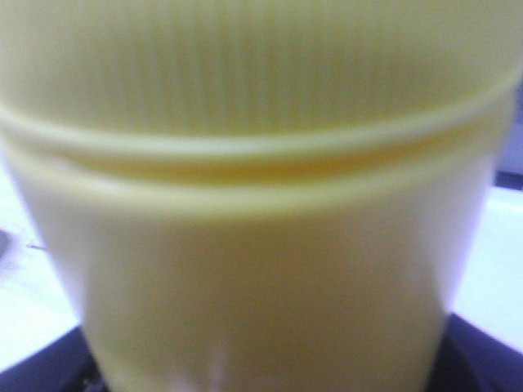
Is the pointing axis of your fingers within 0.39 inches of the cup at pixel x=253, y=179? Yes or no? No.
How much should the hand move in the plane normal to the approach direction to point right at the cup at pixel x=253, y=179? Left: 0.5 centimeters, up: 2.1 centimeters.
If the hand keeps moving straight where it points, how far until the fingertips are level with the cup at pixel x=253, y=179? 4.3 centimeters.
